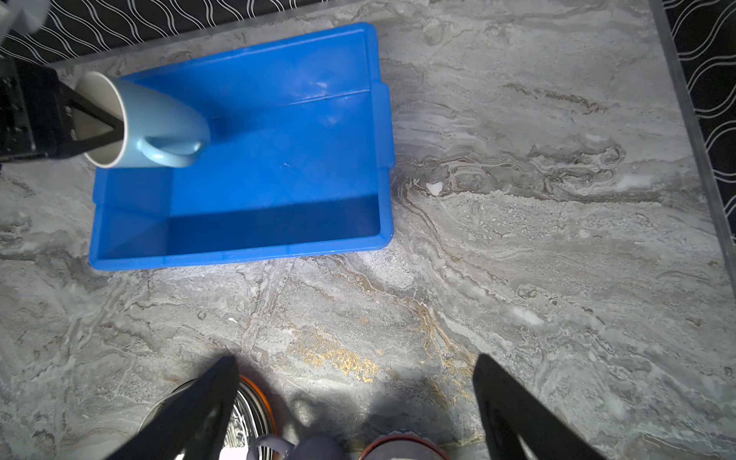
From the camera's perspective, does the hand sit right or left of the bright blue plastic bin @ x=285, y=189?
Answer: right
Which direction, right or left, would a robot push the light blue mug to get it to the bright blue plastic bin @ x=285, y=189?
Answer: right
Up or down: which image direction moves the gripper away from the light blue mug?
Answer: down
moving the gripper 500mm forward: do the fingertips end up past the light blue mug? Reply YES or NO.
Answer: YES
